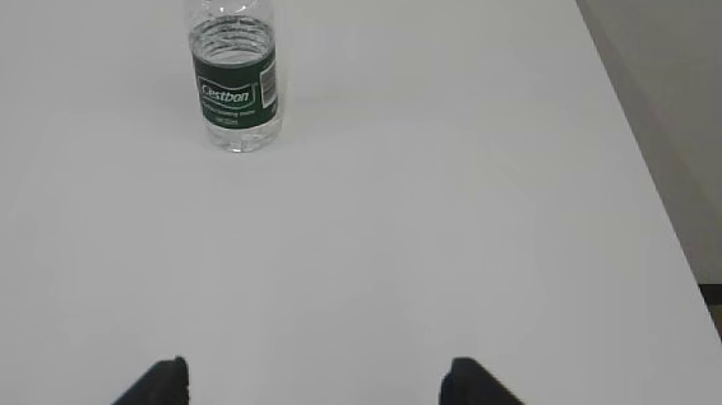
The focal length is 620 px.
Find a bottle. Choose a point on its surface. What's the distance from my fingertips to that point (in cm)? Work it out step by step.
Where the fingertips would meet: pixel (310, 380), depth ≈ 12.1 cm
Bottle: pixel (230, 10), depth ≈ 40.4 cm
Ahead = object depth − fingertip depth = 40.4 − 12.1 = 28.3 cm
Right of the fingertips ≈ -5.4 cm
Down from the fingertips ≈ -17.9 cm
Total distance = √(ahead² + right² + down²) = √(28.3² + (-5.4)² + (-17.9)²) = 33.9 cm
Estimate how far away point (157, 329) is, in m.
0.39
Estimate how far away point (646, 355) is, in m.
0.38
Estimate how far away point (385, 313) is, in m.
0.40
